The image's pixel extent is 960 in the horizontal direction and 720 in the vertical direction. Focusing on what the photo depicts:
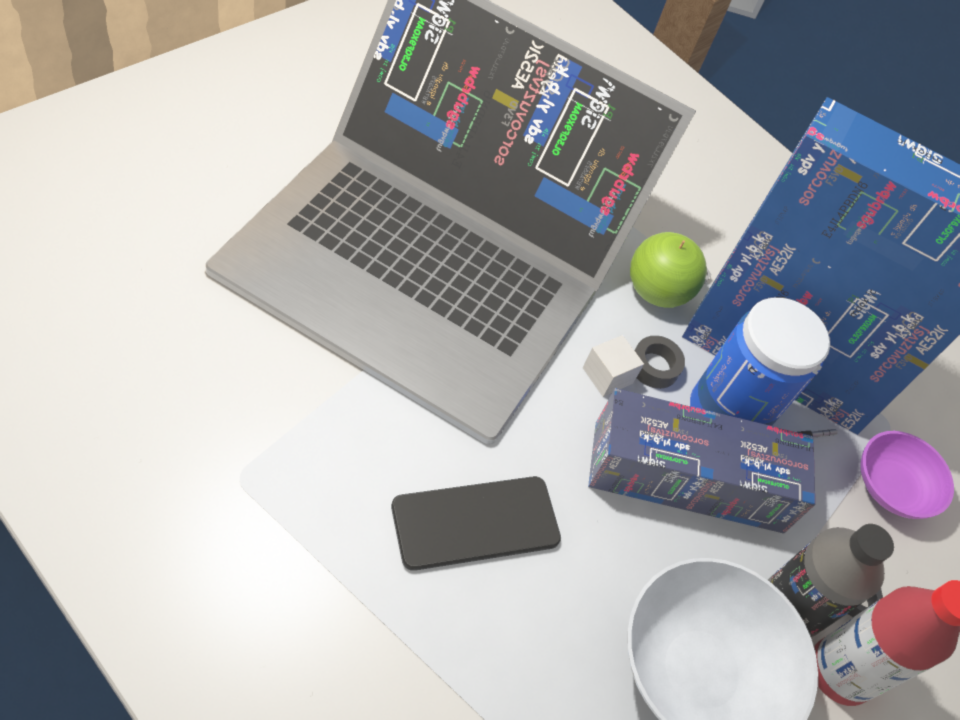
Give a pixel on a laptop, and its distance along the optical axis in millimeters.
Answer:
(459,207), 1055 millimeters

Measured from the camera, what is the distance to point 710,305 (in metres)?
0.980

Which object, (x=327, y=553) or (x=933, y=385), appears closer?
(x=327, y=553)

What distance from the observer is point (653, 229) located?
43.76 inches

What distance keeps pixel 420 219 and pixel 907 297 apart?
474 mm

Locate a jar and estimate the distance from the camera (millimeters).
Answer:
[764, 362], 863 millimeters

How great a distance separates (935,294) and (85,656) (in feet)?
4.156

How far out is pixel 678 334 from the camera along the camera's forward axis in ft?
3.396

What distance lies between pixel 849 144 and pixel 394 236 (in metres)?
0.445

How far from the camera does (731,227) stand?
1.135 metres

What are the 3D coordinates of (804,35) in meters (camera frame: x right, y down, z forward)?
(0.864, -0.864, 2.663)

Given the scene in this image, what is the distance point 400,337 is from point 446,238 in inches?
5.32

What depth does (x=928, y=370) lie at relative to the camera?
107.2 centimetres

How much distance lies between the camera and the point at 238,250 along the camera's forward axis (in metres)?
0.977

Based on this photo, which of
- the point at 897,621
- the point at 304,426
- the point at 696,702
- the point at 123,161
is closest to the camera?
the point at 897,621

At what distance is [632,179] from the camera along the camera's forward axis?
0.988m

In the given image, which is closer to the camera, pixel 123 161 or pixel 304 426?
pixel 304 426

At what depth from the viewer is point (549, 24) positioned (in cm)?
127.4

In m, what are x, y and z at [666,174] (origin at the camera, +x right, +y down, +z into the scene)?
(0.217, -0.216, 1.163)
